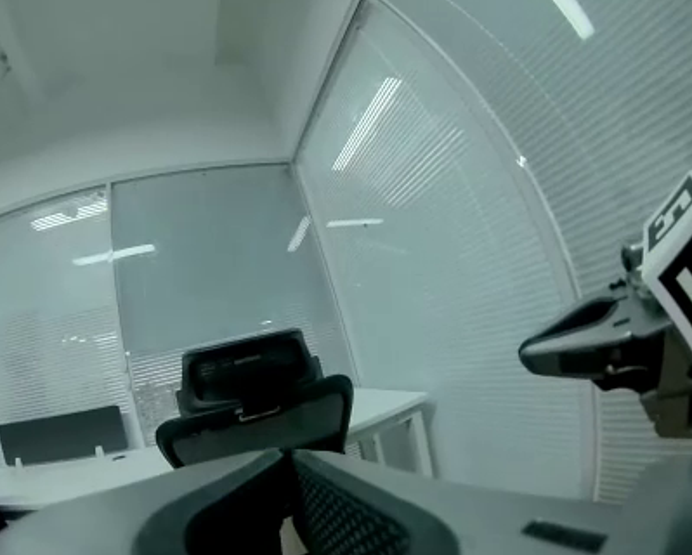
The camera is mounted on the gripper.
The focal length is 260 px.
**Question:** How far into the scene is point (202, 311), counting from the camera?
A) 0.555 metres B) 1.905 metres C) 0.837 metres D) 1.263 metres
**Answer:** D

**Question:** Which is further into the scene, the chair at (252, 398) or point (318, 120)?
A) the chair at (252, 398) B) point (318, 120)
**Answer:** B

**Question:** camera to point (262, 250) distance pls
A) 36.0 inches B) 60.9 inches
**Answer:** B

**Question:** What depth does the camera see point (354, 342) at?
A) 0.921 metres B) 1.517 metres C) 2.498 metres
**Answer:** B

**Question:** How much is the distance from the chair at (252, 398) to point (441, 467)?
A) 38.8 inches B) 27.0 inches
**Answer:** A

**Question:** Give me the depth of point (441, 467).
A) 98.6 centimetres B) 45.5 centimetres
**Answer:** A

